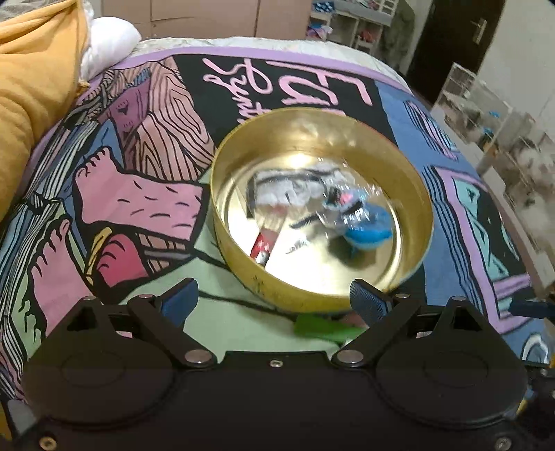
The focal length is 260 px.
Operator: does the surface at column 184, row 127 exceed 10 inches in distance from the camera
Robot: yes
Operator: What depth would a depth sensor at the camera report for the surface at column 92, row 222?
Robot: 10.8 inches
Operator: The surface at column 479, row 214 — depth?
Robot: 15.4 inches
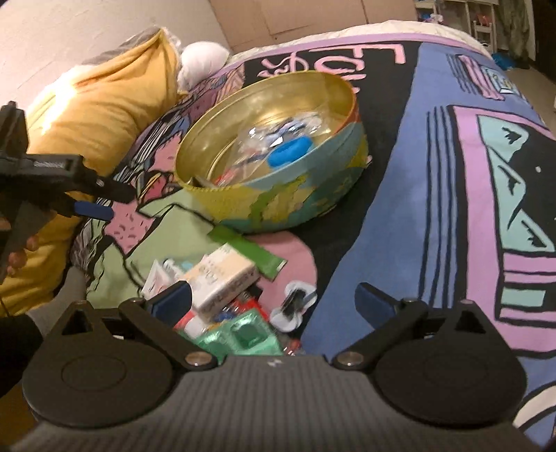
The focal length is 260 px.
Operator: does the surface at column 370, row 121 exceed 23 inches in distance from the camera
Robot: no
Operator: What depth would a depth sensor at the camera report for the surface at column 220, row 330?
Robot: 8.5 inches
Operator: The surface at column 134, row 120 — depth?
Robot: 24.2 inches
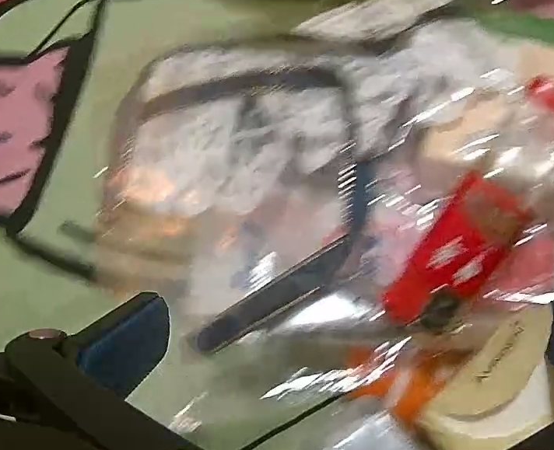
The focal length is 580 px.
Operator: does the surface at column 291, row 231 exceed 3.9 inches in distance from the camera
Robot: yes
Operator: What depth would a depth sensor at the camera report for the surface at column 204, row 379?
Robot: 8.1 inches
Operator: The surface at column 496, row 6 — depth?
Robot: 8.4 inches
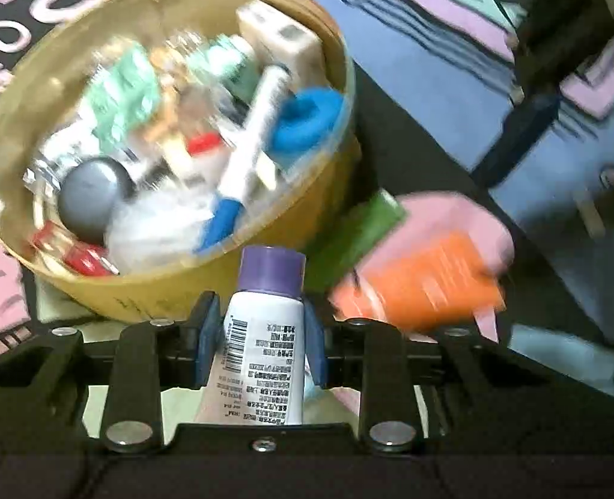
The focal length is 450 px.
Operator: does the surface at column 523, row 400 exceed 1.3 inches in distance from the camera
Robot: yes
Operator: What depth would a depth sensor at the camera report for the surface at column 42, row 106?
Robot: 12.9 inches
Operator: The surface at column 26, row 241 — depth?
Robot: 11.2 inches
